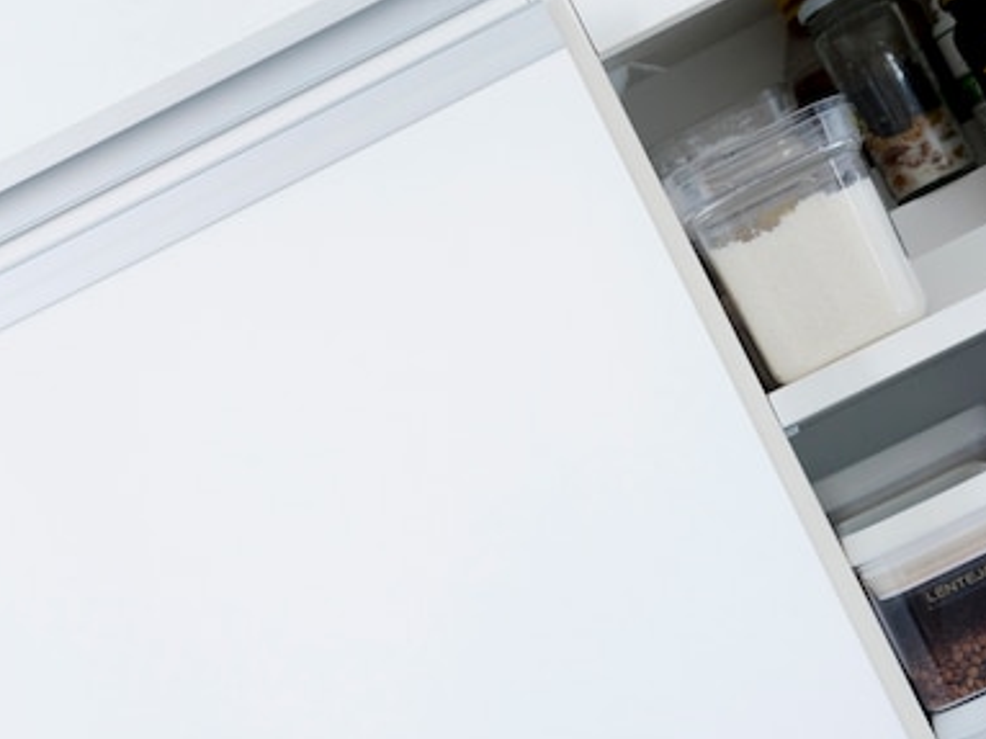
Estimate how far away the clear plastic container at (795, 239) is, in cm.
85.5
